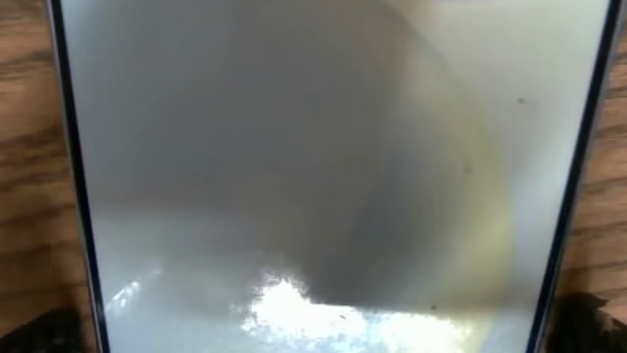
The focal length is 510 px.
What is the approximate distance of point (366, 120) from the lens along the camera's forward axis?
72 millimetres

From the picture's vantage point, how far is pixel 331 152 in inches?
2.92

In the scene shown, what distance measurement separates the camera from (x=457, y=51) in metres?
0.068

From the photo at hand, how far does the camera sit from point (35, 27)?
0.074 meters

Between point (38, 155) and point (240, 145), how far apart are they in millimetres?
35

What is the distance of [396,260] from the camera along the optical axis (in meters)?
0.082

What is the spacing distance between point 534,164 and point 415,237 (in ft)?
0.068

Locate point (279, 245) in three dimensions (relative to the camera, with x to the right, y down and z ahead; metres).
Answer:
(-0.005, 0.011, 0.080)

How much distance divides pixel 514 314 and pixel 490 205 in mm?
22

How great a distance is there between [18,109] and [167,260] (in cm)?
3.3

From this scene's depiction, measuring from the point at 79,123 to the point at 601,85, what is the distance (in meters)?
0.073

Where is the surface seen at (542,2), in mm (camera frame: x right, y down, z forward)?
(30, -22, 65)

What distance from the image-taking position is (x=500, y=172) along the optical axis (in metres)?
0.076

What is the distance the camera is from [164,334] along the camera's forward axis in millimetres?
87

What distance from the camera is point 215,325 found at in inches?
3.41

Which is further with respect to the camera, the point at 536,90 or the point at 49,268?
the point at 49,268

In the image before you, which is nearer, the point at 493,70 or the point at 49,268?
the point at 493,70

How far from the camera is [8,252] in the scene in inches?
3.51

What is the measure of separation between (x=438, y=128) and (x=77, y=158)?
2.07 inches

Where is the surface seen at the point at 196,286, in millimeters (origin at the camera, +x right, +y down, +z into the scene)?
(-19, 18, 83)
